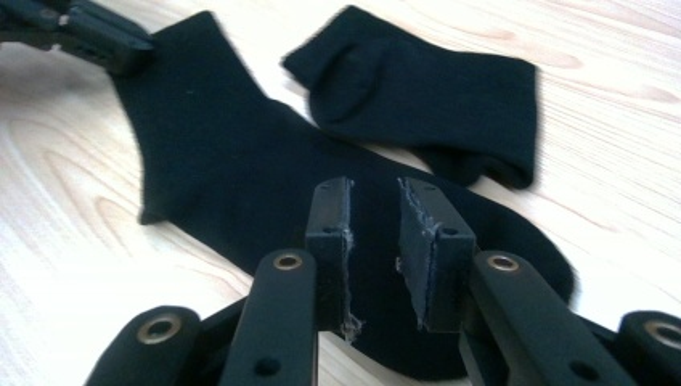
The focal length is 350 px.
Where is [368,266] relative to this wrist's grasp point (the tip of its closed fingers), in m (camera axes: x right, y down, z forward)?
(0.002, 0.020, 0.024)

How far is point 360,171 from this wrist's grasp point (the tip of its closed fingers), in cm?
6.1

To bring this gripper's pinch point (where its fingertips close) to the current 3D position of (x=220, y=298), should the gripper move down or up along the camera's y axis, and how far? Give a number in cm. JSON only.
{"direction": "down", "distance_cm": 3.6}

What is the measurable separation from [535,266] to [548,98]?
0.10 m

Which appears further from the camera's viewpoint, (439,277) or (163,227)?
(163,227)

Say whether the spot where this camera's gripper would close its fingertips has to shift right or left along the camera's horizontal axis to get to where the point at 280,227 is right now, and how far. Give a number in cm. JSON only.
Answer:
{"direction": "left", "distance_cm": 3.6}

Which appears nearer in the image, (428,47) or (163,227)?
(163,227)

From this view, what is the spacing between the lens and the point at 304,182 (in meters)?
0.17

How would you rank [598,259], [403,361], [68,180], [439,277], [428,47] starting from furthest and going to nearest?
[428,47], [68,180], [598,259], [403,361], [439,277]

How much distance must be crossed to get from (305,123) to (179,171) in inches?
2.72

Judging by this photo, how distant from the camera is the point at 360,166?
17.2 cm

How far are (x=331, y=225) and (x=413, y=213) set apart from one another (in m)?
0.03

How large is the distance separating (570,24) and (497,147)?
119 millimetres

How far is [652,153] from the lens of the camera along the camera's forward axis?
6.70 inches

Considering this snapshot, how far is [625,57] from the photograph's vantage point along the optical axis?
202 millimetres

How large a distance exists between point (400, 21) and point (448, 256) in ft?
0.65

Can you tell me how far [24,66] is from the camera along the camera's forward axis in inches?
8.78

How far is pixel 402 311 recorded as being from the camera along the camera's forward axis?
12.3 centimetres

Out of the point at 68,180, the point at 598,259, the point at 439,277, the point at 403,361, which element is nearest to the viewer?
the point at 439,277

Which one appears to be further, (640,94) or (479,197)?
(640,94)

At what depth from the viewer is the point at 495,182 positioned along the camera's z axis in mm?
167

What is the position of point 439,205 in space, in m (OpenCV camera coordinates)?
(0.025, 0.003, 0.088)

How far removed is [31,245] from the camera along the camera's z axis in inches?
6.41

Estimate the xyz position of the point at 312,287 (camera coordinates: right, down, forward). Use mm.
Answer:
(-5, 17, 65)

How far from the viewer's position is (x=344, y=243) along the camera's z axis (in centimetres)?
7.7

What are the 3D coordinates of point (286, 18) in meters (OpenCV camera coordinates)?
(-0.035, -0.118, 0.233)

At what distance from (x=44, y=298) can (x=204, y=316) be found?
7.3 centimetres
